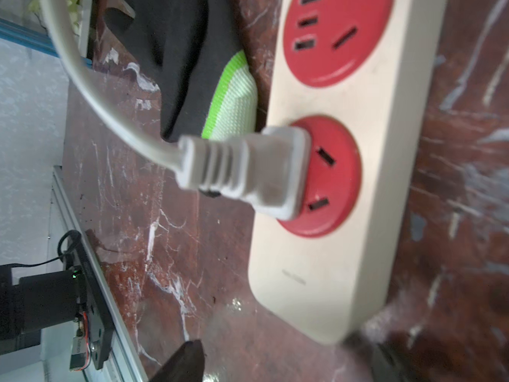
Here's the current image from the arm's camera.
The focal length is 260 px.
- Is the white plug seen at x=245, y=168 on the gripper's line, within 4.9 cm? Answer yes or no.
- No.
- Is the red socket seen at x=342, y=173 on the gripper's line, within 3 cm? Answer yes or no.
- No.
- Give the vertical distance between the gripper's pointing direction and the power strip seen at x=324, y=287 in the hand-mounted camera view. In centimetres, please.
- 3.0 cm up.
